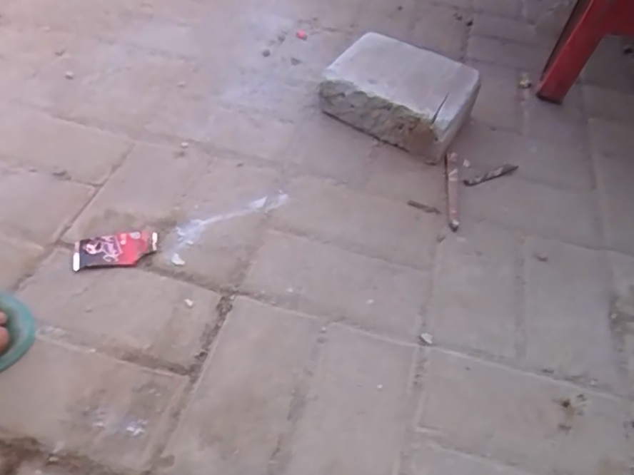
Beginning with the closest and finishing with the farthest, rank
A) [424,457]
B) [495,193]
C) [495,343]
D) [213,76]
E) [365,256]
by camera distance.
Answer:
[424,457]
[495,343]
[365,256]
[495,193]
[213,76]

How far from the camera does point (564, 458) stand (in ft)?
1.59

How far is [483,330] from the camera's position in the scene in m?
0.58

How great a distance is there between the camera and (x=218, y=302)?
0.58 m

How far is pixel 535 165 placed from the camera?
0.76 m

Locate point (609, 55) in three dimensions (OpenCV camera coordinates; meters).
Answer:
(0.512, -0.318, 0.948)

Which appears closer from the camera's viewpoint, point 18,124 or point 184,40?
point 18,124

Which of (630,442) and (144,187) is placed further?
(144,187)

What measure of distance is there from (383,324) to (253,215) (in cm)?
21.0

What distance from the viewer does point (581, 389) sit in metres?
0.54

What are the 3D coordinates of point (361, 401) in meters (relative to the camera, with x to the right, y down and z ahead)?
(0.042, 0.155, 0.511)

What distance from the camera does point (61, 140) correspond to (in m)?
0.71

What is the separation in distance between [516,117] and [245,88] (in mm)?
407

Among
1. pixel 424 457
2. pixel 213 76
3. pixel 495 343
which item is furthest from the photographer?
pixel 213 76

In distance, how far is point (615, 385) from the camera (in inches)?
21.33

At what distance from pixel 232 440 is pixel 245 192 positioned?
31.9cm

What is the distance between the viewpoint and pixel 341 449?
1.567 ft

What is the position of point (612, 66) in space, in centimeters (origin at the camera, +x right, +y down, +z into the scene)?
(53.5, -30.9, 97.8)

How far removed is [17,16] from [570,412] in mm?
973

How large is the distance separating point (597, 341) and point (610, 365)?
0.090 feet

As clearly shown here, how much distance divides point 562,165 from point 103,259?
2.035 feet

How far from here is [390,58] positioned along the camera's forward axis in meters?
0.80
